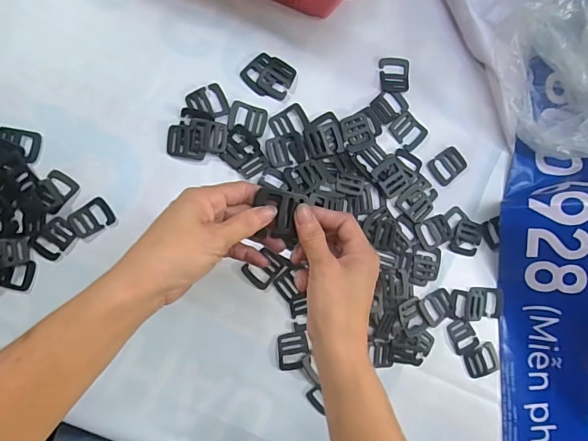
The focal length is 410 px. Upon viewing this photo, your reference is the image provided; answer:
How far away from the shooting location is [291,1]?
1.532ft

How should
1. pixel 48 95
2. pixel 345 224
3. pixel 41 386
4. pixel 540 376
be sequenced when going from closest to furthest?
pixel 41 386
pixel 345 224
pixel 48 95
pixel 540 376

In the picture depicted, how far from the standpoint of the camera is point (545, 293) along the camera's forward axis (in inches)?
19.18

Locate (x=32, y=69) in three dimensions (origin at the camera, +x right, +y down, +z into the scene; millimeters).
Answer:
(-283, -165, 464)

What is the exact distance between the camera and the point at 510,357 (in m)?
0.510

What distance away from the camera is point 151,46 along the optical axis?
0.476m

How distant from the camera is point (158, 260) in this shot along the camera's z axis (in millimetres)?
266

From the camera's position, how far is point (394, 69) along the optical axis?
1.643ft

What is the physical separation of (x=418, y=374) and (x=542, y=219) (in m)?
0.239

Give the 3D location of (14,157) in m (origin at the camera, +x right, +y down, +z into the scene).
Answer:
(-0.293, -0.067, 0.452)

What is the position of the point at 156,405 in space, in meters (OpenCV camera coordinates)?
(-0.156, 0.211, 0.476)

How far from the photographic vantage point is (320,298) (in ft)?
0.969

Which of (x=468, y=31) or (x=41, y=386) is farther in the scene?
(x=468, y=31)

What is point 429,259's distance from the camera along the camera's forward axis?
1.641 feet

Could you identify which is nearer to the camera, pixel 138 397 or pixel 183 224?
pixel 183 224

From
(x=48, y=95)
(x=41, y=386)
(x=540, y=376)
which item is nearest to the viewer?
(x=41, y=386)

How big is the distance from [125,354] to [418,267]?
0.355 metres

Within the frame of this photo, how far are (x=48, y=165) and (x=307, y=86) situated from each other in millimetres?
302

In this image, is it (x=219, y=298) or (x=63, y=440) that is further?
(x=63, y=440)

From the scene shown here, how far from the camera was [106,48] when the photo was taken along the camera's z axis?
470 millimetres

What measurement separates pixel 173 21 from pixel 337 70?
199 millimetres

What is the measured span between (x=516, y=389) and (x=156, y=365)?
449 mm

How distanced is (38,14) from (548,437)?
0.794 m
